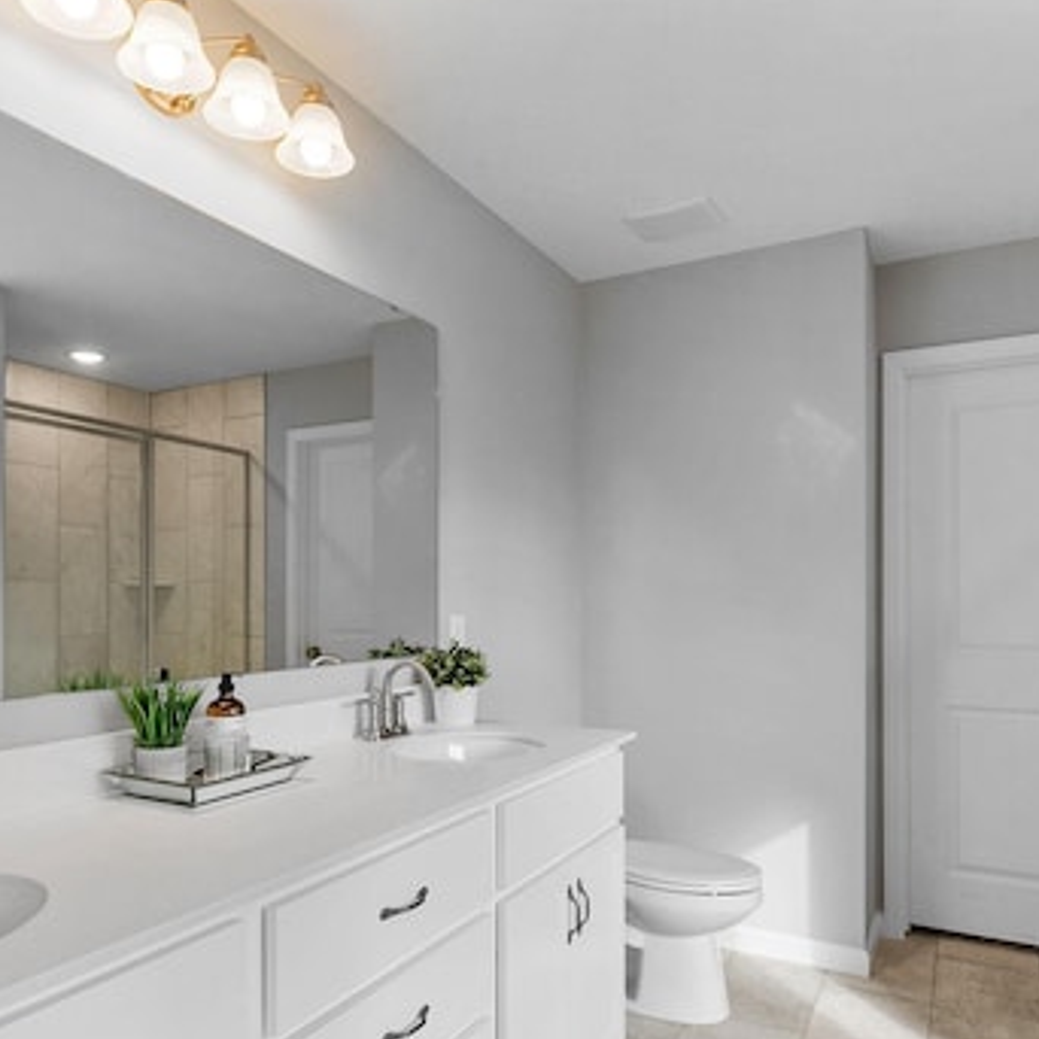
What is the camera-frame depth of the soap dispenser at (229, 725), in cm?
157.8
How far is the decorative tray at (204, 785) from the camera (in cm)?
150.2
